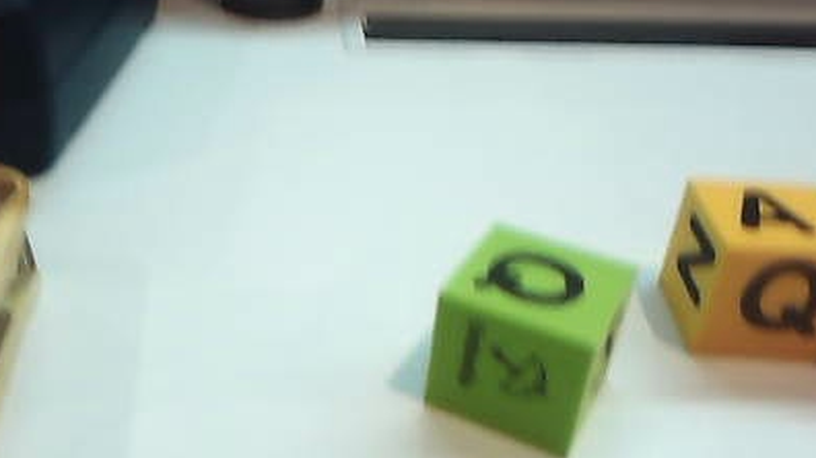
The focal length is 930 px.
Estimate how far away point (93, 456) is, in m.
0.301
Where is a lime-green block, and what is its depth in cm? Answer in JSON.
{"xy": [528, 335], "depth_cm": 28.8}
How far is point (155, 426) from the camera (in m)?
0.313
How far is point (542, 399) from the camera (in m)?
0.297
